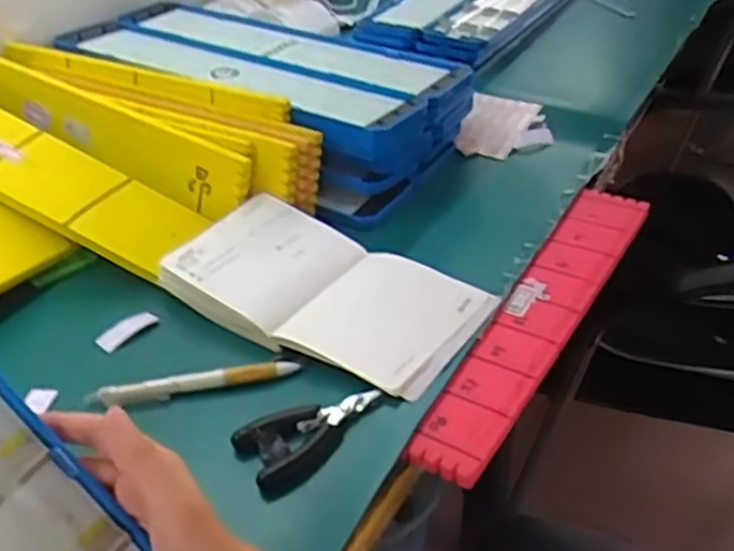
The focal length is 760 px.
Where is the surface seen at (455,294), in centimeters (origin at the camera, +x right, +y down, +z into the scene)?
(6.9, 1.5, 58.9)

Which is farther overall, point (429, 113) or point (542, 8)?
point (542, 8)

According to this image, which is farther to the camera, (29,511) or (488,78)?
(488,78)

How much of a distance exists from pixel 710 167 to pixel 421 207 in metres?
1.90

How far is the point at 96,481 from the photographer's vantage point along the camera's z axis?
15.85 inches

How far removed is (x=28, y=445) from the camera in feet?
1.27

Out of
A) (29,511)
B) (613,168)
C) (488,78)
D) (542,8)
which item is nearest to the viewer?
(29,511)

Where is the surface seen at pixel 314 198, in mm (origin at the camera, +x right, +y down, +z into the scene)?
(-49, -72, 717)

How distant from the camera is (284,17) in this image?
103.0cm

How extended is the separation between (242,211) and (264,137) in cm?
7.3

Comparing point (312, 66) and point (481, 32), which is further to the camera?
point (481, 32)

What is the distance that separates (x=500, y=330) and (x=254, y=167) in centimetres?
27.1

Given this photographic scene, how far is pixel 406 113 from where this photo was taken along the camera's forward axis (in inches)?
27.83

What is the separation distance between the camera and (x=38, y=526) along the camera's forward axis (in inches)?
14.83

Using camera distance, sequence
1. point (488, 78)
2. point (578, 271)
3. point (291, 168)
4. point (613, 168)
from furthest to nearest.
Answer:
point (488, 78), point (613, 168), point (291, 168), point (578, 271)

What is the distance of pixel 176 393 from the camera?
0.54 meters

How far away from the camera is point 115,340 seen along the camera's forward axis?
594 mm

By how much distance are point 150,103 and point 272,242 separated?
0.715 feet

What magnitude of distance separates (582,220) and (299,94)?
329 mm

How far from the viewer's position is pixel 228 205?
0.69m

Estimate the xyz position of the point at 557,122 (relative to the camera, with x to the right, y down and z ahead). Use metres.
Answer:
(0.210, -0.168, 0.826)

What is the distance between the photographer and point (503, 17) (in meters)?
1.01

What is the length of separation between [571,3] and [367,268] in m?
0.71
